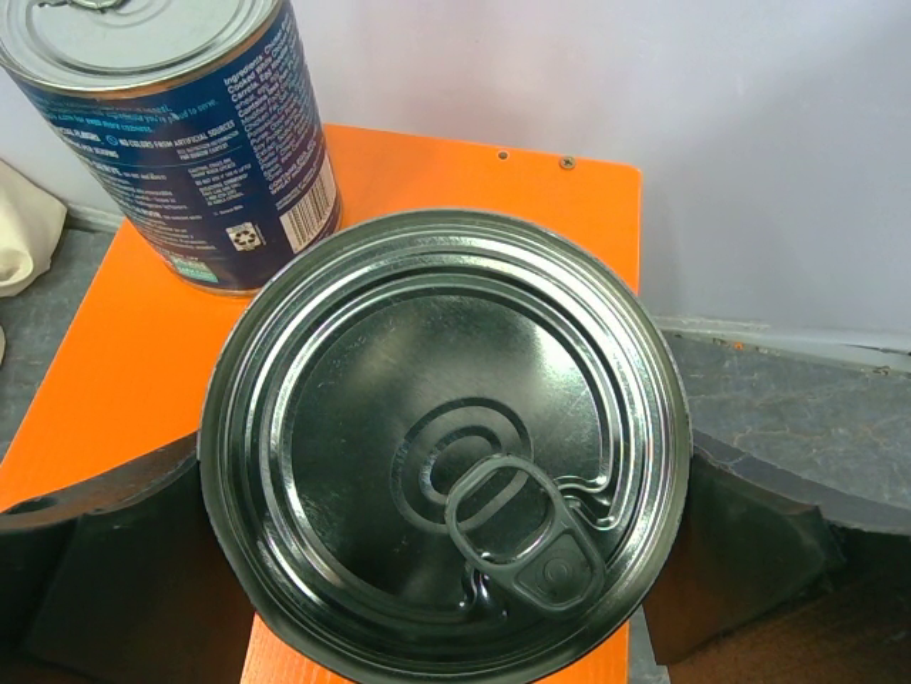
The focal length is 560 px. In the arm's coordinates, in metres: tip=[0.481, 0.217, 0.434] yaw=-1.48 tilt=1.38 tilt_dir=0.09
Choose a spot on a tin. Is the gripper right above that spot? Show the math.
Tin: pixel (444, 433)
Spot straight below the gripper: (448, 406)
Offset right in the picture: about 0.000 m
Offset up in the picture: about -0.024 m
Picture right, in the arm's axes = (cos(yaw), sin(yaw)) = (cos(-1.48), sin(-1.48)) = (0.091, -0.996)
Picture up, in the arm's axes = (-sin(yaw), cos(yaw)) = (0.996, 0.091)
Move = offset right * picture right + offset up * picture up = 0.000 * (0.091, -0.996) + (-0.024) * (0.996, 0.091) = (-0.024, -0.002) m
Goal = tip + move = (0.481, 0.217) + (-0.024, -0.002) = (0.457, 0.215) m
Distance to move = sqrt((-0.024)^2 + (-0.002)^2) = 0.024 m
Lined up (within 0.02 m)? 0.024 >= 0.02, so no
